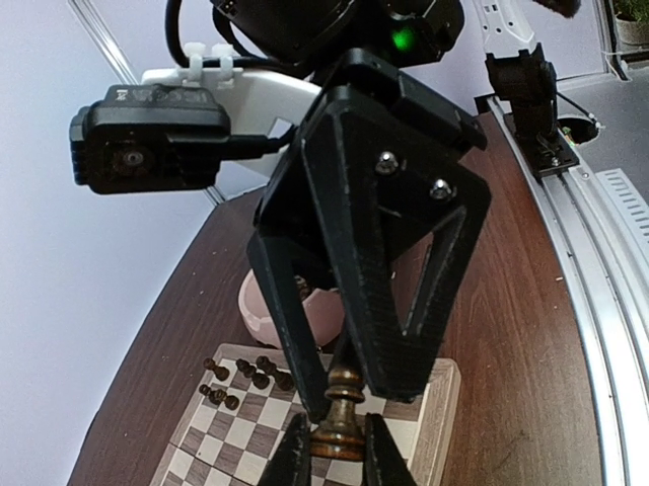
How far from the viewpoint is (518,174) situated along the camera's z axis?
0.41m

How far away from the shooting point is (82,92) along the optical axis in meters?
0.58

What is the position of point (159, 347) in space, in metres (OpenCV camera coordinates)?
(-0.298, 0.162, 0.517)

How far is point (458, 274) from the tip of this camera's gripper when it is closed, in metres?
0.06

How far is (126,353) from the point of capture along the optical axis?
579 millimetres

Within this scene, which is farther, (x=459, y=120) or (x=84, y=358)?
(x=84, y=358)

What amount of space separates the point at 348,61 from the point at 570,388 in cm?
26.7

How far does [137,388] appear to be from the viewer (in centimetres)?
46.5

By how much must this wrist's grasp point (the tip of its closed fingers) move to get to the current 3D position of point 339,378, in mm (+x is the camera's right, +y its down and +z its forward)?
(0, -17, 0)

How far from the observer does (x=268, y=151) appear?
0.428 ft

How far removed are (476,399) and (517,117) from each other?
382mm

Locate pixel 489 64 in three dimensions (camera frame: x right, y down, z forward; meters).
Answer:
(0.199, -0.242, 0.361)

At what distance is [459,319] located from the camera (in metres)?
0.31

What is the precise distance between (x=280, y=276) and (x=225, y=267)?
497 millimetres

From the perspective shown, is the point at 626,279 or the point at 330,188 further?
the point at 626,279

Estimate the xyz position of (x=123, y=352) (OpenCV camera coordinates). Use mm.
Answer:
(-422, 200, 575)

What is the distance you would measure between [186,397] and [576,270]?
486mm

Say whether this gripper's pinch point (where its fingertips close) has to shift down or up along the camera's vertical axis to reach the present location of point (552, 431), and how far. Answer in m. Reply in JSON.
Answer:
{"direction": "down", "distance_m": 0.079}

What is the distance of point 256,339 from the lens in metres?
0.42

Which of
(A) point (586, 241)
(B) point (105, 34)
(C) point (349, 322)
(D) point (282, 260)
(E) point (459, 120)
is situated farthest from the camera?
(B) point (105, 34)

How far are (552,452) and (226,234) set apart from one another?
26.52 inches

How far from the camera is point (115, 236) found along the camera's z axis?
622mm

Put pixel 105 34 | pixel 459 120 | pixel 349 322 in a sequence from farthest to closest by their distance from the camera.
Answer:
pixel 105 34
pixel 459 120
pixel 349 322

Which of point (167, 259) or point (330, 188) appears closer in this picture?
point (330, 188)

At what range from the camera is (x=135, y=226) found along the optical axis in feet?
2.21

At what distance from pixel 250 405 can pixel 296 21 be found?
32.5 cm

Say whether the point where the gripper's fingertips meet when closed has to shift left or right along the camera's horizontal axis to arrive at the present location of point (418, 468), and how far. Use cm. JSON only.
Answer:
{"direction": "right", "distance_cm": 5.8}
